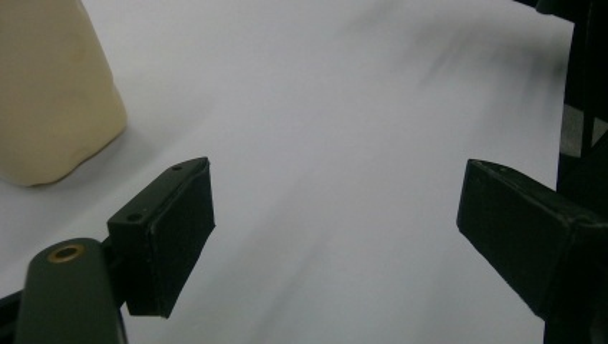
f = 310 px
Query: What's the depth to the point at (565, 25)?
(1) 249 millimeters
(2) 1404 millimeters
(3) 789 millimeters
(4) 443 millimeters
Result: 4
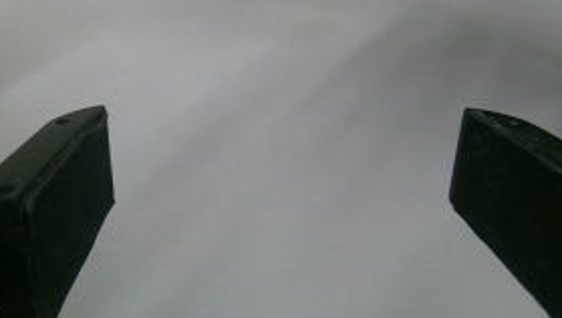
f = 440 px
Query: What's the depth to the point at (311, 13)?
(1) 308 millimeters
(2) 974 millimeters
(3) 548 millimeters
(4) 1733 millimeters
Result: 1
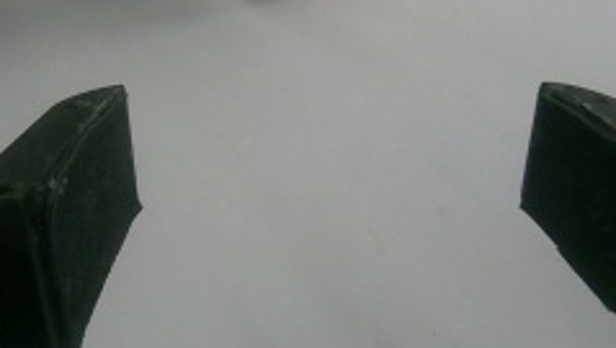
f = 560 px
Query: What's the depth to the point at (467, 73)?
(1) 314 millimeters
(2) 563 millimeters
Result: 1
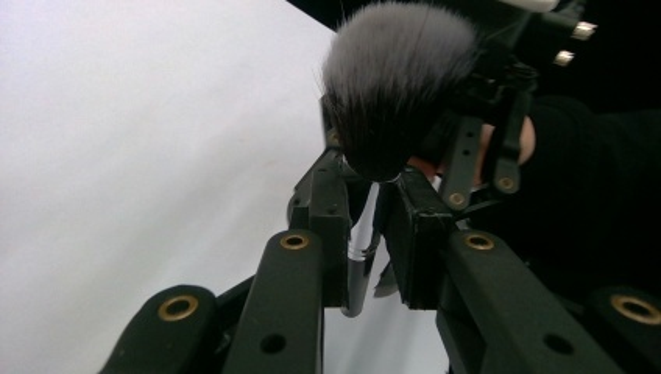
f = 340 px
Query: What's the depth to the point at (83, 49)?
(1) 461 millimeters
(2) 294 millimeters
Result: 2
